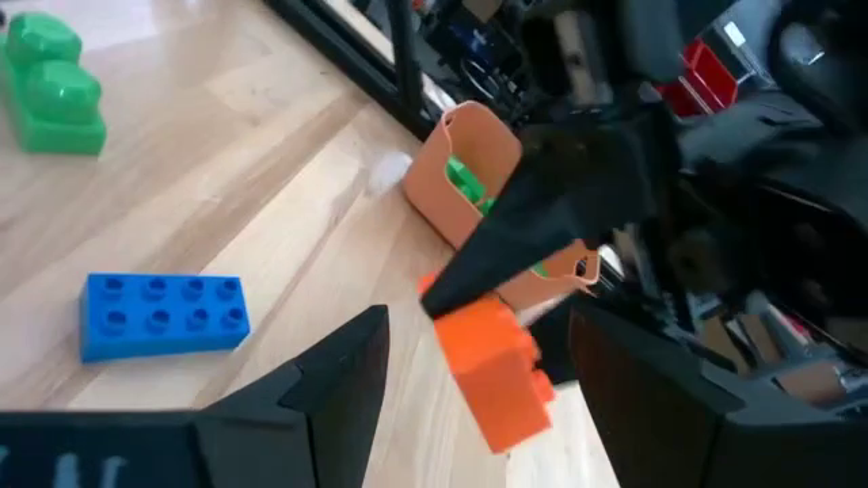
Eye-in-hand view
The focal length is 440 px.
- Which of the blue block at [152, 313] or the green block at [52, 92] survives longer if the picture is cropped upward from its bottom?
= the green block
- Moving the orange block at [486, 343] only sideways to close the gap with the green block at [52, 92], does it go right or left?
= left
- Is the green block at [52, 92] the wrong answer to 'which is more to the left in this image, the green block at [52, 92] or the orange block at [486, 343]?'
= no
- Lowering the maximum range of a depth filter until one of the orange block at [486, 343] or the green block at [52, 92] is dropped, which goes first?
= the green block
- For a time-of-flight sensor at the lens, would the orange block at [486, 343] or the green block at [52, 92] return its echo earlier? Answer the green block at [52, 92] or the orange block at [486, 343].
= the orange block
